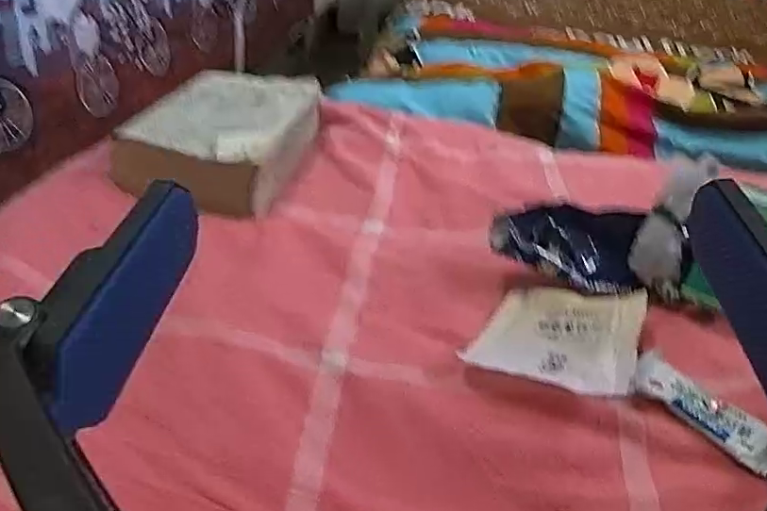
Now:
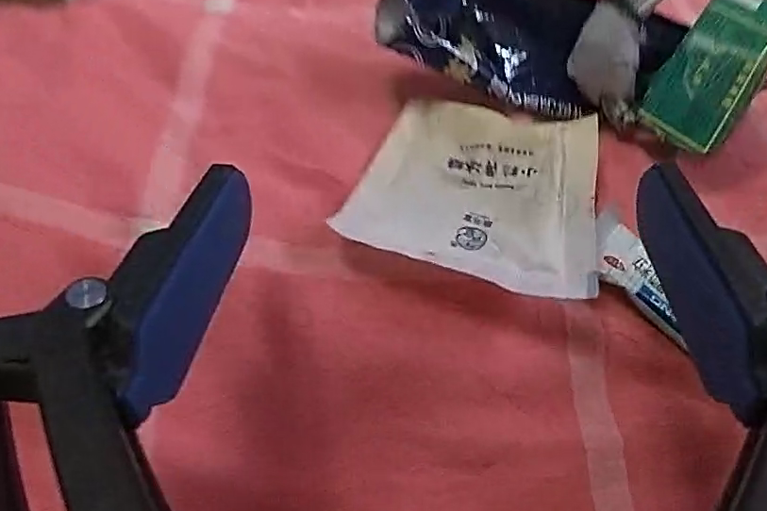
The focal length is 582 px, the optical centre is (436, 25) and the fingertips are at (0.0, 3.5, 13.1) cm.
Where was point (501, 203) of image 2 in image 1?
[574, 346]
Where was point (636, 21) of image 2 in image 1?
[676, 225]
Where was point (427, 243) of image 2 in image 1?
[522, 369]
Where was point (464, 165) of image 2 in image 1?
[550, 325]
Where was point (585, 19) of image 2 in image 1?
[638, 227]
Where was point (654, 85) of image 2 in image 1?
[692, 269]
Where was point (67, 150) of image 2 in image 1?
[265, 309]
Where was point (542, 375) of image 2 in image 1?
[600, 453]
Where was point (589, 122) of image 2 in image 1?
[639, 295]
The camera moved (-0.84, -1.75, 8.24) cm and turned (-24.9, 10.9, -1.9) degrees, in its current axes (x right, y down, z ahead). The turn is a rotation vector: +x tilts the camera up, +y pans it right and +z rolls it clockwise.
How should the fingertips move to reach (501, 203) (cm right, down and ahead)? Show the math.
In image 1: (574, 346)
Lens distortion: too large to triangulate
Depth by eye ≈ 14.6 cm
Right of the camera ≈ 1.7 cm
Down from the camera ≈ 4.6 cm
Offset = (right, down, depth) - fingertips = (1.7, 4.6, 14.6) - (0.0, 3.5, 13.1) = (1.7, 1.1, 1.5) cm
If I closed now, would that point be between the fingertips? maybe
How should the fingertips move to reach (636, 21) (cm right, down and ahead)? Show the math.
In image 1: (676, 225)
Lens distortion: too large to triangulate
Depth by eye ≈ 18.6 cm
Right of the camera ≈ 6.7 cm
Down from the camera ≈ -0.1 cm
Offset = (right, down, depth) - fingertips = (6.7, -0.1, 18.6) - (0.0, 3.5, 13.1) = (6.7, -3.6, 5.5) cm
If I closed now, would that point be between the fingertips? no
